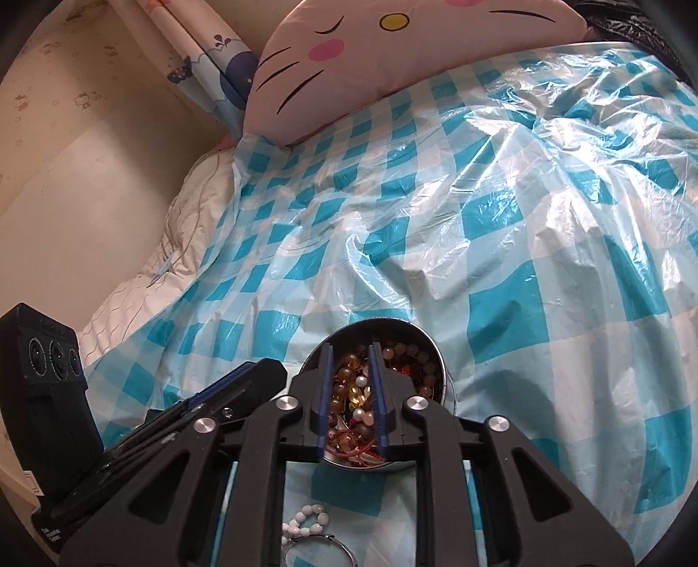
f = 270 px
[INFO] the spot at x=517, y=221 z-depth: 0.18 m.
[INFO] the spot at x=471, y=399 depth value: 0.14 m.
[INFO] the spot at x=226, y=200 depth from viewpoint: 0.62 m.
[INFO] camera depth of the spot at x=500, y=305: 0.15 m.
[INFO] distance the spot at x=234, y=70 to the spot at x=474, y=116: 0.78 m.
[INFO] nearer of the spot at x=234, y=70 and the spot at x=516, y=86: The spot at x=516, y=86.
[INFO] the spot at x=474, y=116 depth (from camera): 0.31 m.
